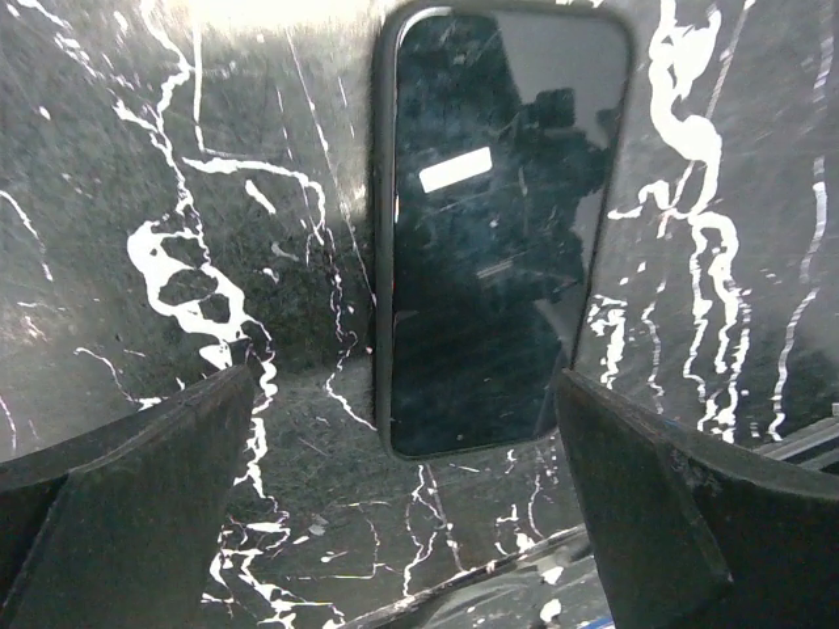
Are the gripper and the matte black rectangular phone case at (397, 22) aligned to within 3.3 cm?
No
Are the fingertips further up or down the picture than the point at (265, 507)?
Up
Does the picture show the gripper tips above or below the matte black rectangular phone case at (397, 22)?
Below
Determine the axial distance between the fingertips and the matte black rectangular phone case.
~6.0 cm
